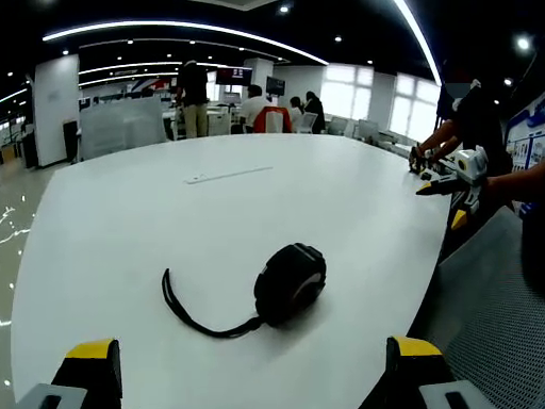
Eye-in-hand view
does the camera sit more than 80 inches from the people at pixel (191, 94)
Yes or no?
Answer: yes
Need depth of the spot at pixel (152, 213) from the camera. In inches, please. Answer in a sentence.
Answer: The spot at pixel (152, 213) is at a depth of 17.0 inches.
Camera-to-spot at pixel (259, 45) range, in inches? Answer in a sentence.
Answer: In camera coordinates, the spot at pixel (259, 45) has a depth of 204.2 inches.
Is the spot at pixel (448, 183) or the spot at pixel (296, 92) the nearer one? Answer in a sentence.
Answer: Between the spot at pixel (448, 183) and the spot at pixel (296, 92), the lens is nearest to the spot at pixel (448, 183).
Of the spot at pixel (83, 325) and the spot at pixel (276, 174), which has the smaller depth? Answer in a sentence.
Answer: Depth-wise, of the spot at pixel (83, 325) and the spot at pixel (276, 174), the nearer is the spot at pixel (83, 325).
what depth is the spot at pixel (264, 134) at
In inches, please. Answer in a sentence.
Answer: The spot at pixel (264, 134) is at a depth of 55.7 inches.
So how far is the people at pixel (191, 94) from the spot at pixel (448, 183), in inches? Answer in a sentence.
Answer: The direct distance between the people at pixel (191, 94) and the spot at pixel (448, 183) works out to 132.7 inches.
